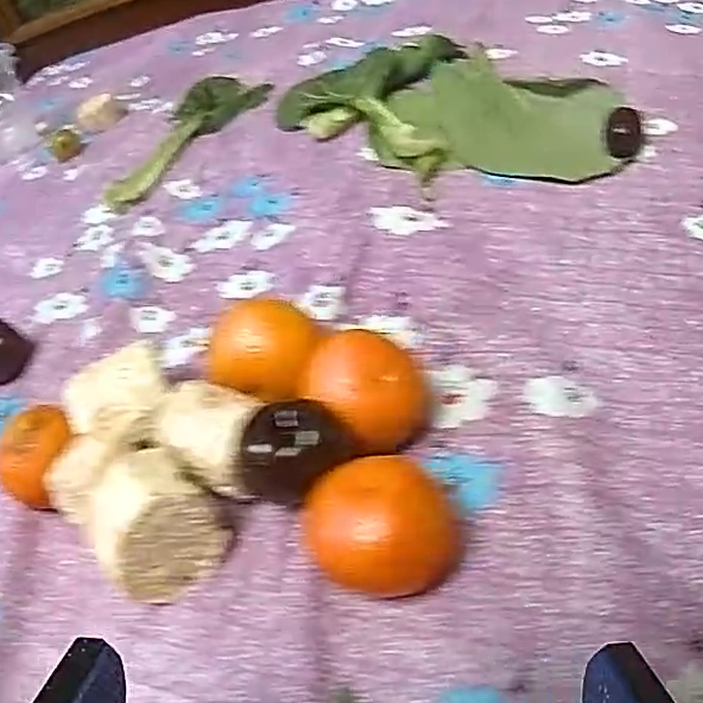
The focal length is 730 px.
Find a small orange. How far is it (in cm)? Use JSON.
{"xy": [378, 521], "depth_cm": 15.9}
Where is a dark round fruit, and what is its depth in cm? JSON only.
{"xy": [292, 445], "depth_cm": 17.4}
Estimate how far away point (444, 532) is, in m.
0.162
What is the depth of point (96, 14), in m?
1.192
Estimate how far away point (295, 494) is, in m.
0.180
